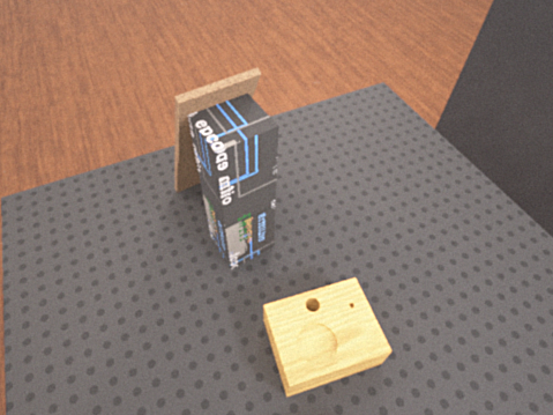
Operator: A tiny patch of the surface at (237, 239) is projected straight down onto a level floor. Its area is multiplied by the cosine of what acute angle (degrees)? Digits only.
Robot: 90
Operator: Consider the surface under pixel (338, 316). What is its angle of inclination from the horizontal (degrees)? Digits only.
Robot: 0
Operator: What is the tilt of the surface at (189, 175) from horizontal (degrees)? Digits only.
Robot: 66
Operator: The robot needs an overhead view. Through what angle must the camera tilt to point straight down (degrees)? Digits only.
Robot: 36
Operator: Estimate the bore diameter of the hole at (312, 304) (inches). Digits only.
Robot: 0.6
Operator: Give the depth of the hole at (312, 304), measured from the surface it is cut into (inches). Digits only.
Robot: 1.0
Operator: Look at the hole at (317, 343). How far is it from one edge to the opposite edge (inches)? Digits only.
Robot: 1.4
